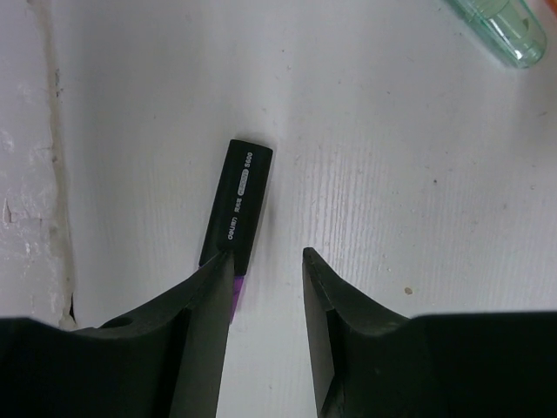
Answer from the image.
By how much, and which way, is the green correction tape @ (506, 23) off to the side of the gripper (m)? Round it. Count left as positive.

-0.12

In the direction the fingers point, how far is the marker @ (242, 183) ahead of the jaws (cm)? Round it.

5

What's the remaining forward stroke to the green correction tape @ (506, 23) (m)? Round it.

0.11

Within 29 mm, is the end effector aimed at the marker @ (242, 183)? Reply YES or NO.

YES

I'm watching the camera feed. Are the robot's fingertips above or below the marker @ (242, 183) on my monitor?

below

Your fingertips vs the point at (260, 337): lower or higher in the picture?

higher

